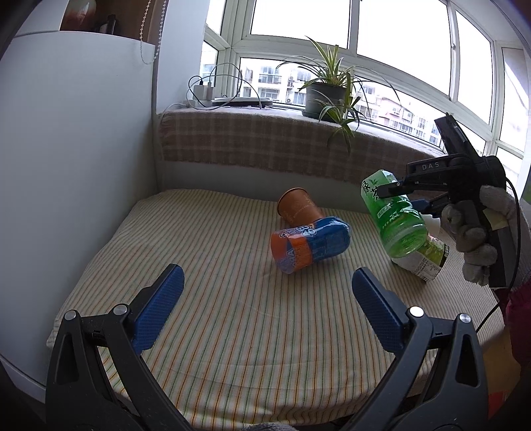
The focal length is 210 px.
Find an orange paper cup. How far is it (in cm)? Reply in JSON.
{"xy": [295, 207], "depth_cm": 36.7}
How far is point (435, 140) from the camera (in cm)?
109.7
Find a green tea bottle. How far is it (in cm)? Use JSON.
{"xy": [401, 226], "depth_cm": 22.8}
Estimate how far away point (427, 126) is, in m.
1.06
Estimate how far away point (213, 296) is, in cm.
24.3
